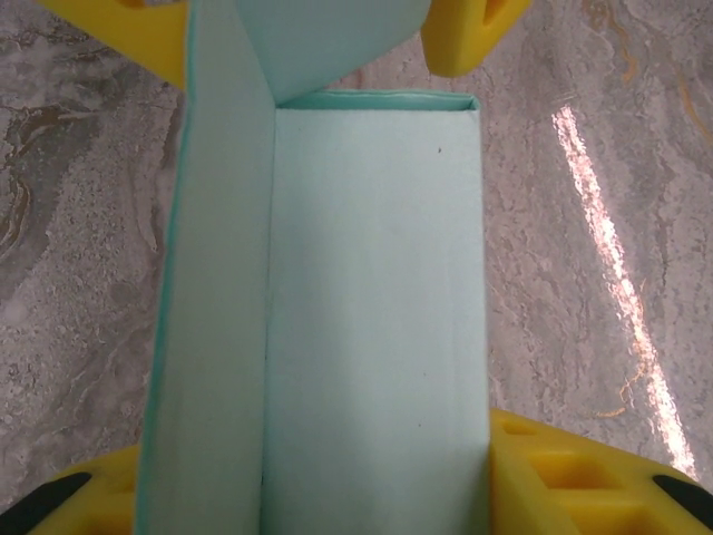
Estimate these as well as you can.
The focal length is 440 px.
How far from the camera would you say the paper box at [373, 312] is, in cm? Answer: It's about 7.4 cm away.
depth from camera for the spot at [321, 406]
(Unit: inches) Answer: Close to 2.8 in.
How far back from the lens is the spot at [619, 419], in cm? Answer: Depth: 16.0 cm.
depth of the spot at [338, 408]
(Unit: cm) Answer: Maybe 7.1 cm.
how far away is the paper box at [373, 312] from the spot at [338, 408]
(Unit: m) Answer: approx 0.017 m
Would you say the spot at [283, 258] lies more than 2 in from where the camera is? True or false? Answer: True
